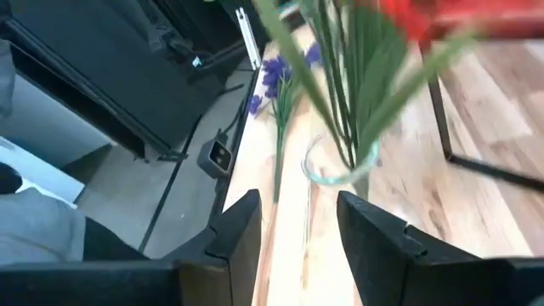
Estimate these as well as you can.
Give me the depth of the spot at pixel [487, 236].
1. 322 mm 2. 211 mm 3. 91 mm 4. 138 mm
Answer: 2. 211 mm
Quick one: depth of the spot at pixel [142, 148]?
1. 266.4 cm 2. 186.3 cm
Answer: 1. 266.4 cm
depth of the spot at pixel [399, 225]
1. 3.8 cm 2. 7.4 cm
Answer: 2. 7.4 cm
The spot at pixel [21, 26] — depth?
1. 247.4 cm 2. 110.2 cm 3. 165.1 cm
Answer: 3. 165.1 cm
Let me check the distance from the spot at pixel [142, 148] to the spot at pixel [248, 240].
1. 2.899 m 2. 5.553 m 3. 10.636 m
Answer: 1. 2.899 m
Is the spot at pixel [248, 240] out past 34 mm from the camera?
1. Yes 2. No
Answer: 1. Yes
